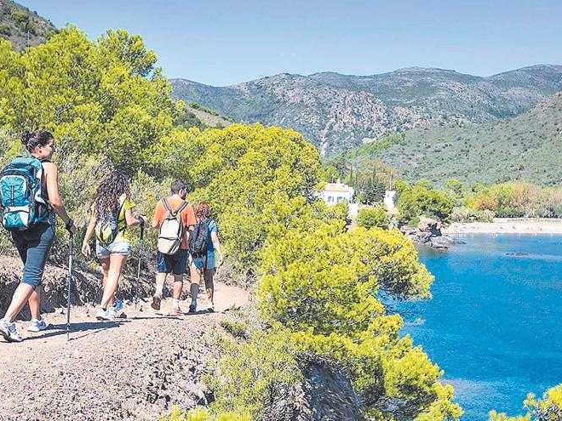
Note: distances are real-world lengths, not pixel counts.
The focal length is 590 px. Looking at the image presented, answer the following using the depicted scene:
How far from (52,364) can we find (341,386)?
21.3 feet

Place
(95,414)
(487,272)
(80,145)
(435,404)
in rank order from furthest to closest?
(487,272) → (80,145) → (435,404) → (95,414)

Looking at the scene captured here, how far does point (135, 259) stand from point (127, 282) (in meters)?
2.87

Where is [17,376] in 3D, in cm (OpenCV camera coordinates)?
(-239, 151, 551)

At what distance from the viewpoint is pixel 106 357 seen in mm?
6453

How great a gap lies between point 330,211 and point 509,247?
180 ft

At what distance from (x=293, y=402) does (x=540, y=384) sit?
1659 cm

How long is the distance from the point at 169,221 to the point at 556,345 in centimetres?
2516

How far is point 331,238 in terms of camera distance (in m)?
10.7

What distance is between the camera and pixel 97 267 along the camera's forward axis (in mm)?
12097

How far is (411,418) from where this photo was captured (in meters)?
12.0

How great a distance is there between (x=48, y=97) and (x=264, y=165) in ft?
31.7

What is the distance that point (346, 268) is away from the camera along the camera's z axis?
10.1 metres

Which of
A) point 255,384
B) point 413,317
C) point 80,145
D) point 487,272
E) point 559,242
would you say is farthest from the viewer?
point 559,242

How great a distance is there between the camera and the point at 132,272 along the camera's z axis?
521 inches

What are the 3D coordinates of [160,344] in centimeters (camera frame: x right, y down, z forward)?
(-150, 167, 745)

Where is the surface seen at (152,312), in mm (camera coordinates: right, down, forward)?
(-2130, 1704, 9973)

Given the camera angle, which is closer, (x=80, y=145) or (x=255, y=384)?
(x=255, y=384)

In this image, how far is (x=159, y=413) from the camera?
621 centimetres

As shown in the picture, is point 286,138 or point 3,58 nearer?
point 3,58

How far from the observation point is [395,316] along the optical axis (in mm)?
12945

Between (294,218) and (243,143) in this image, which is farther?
(243,143)

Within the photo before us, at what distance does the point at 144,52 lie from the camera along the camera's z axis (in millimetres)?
20868
